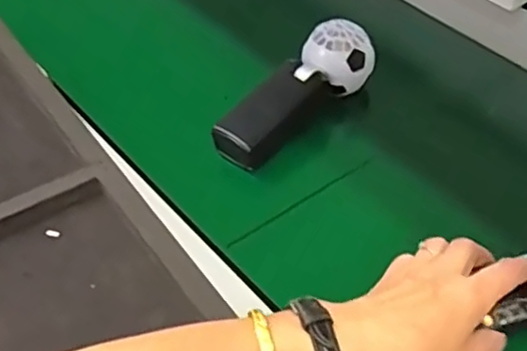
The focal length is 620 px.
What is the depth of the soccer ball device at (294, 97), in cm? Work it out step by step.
Opposite edges: (228, 160), (364, 28)
Actual span ~ 16.1 cm
Span in the image = sqrt((364 - 228)**2 + (160 - 28)**2) = 190 px
Depth = focal length * actual span / span in the image = 620 * 16.1 / 190 = 52.5 cm
